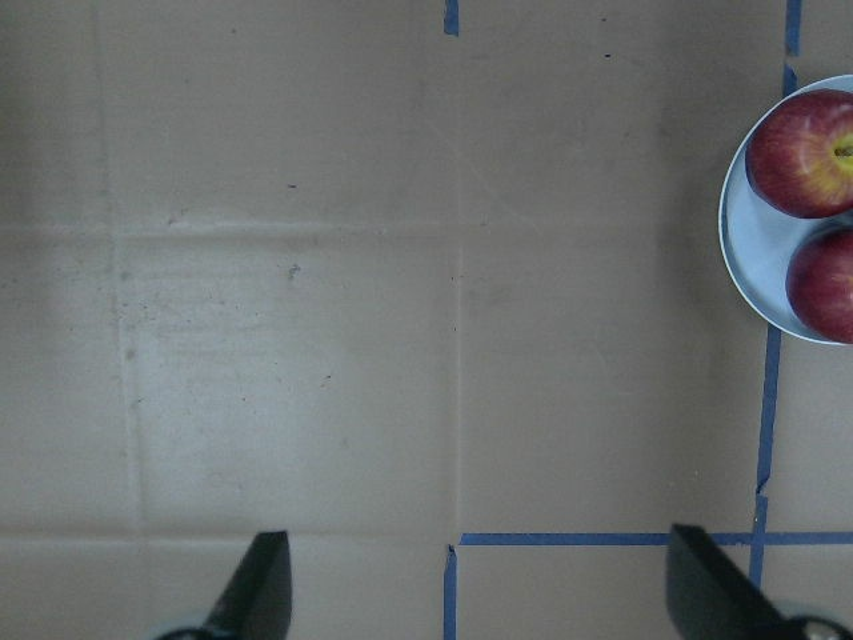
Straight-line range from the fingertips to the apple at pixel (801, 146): 33.3 centimetres.
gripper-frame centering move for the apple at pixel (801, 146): Right: 20.6 centimetres, then up: 14.0 centimetres.
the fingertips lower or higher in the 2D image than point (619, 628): Higher.
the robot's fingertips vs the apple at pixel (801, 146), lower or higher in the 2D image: Lower.
